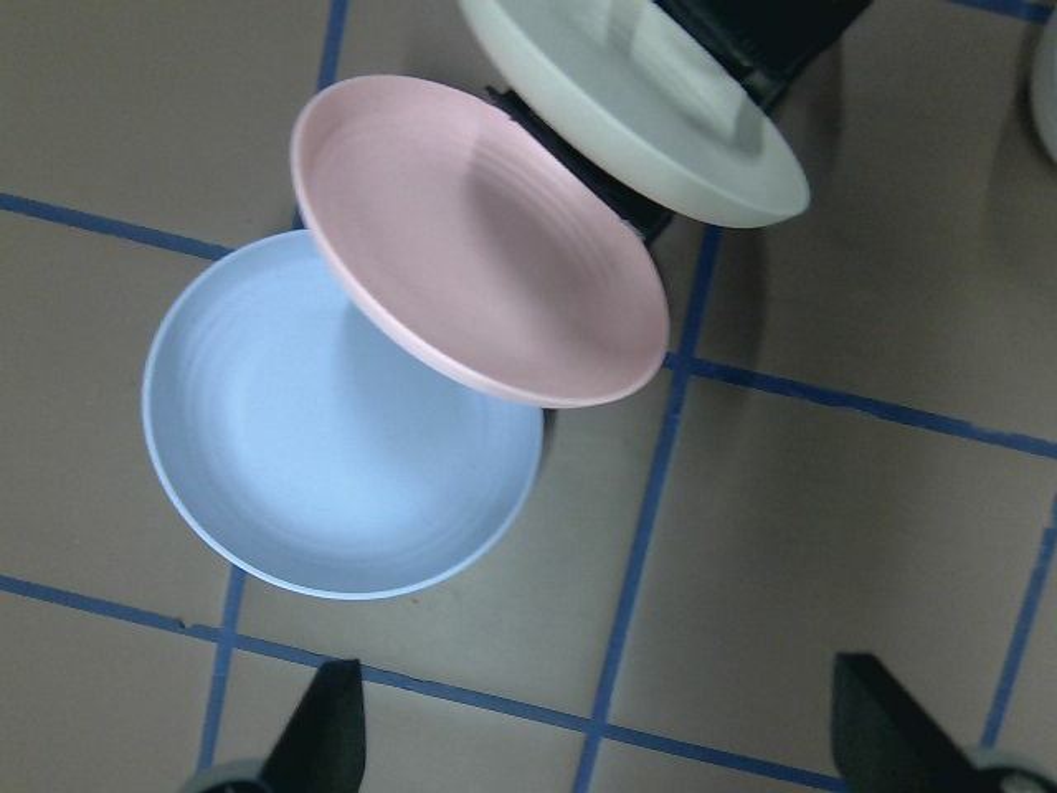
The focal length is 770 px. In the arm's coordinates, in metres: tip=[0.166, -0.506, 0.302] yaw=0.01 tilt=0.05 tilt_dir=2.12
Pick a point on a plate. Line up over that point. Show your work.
Plate: pixel (342, 471)
Spot straight below the gripper: (570, 455)
Error right in the picture ≈ -0.129 m
Error up in the picture ≈ -0.001 m
Picture right, in the arm's axes = (cos(yaw), sin(yaw)) = (cos(0.01), sin(0.01)) = (1.000, 0.010)
Picture up, in the arm's axes = (-sin(yaw), cos(yaw)) = (-0.010, 1.000)
Move = error right * picture right + error up * picture up = -0.129 * (1.000, 0.010) + (-0.001) * (-0.010, 1.000) = (-0.129, -0.002) m
Goal = tip + move = (0.166, -0.506) + (-0.129, -0.002) = (0.037, -0.508) m
Distance to move = sqrt((-0.129)^2 + (-0.002)^2) = 0.129 m
Lined up before the move (within 0.02 m)? 0.129 >= 0.02, so no
